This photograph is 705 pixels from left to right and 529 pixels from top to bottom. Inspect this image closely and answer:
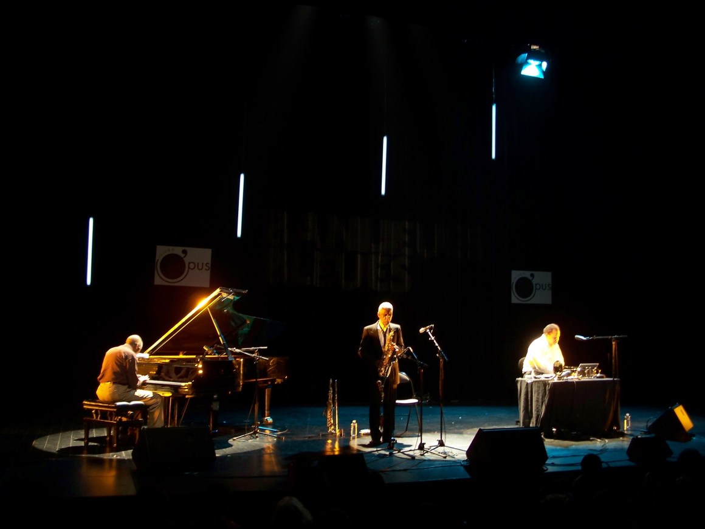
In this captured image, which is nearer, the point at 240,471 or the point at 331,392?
the point at 240,471

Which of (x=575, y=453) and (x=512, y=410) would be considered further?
(x=512, y=410)

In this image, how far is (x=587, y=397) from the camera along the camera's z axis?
23.4ft

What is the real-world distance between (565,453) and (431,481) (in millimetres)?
2097

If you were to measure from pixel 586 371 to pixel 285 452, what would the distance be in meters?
3.71

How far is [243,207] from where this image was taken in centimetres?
1057

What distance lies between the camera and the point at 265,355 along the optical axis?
1038 cm

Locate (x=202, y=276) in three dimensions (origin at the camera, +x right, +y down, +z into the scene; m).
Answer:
(-2.55, 0.21, 10.24)

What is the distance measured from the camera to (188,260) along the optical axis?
10.2m

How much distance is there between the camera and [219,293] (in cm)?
700

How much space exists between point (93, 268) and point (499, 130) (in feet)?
26.7

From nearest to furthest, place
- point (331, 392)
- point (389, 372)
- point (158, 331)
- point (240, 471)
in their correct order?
point (240, 471) < point (389, 372) < point (331, 392) < point (158, 331)

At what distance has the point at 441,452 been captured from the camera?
619 centimetres

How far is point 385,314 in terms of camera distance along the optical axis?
6.56 meters

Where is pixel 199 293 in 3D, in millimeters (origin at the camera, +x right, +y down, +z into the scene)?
(-2601, 500, 10219)

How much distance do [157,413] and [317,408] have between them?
353 centimetres

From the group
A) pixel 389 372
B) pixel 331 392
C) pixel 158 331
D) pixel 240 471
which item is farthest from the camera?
pixel 158 331

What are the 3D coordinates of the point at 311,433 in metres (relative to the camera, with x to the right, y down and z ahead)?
(-0.51, 2.12, 7.56)

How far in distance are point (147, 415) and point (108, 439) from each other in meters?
0.72

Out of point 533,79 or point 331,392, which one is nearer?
point 331,392

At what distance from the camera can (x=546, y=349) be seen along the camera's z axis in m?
7.56

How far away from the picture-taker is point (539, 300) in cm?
1242

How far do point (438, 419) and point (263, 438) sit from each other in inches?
116
